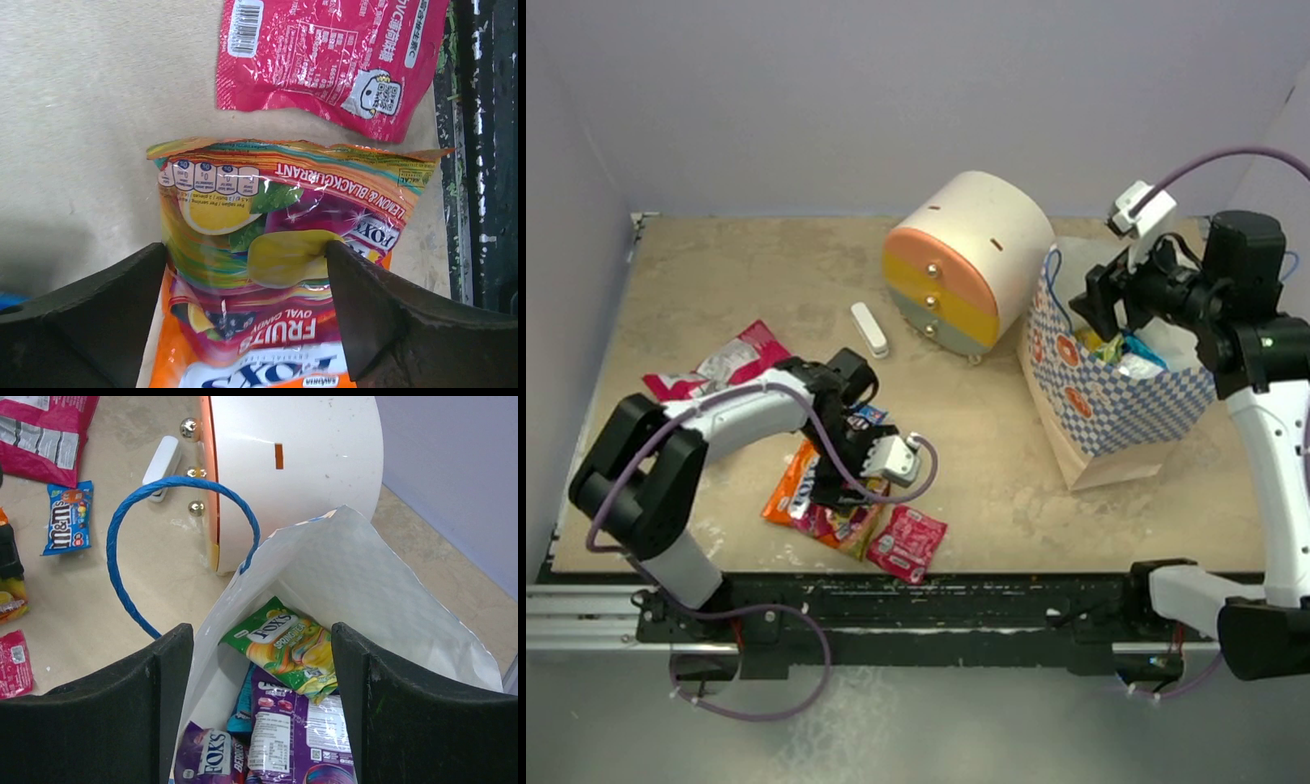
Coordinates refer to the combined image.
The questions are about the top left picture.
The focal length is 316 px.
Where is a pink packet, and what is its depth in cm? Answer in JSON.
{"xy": [332, 57], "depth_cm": 13.1}
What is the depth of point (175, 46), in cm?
13.1
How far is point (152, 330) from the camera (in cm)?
17.3
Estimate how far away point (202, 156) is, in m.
0.118
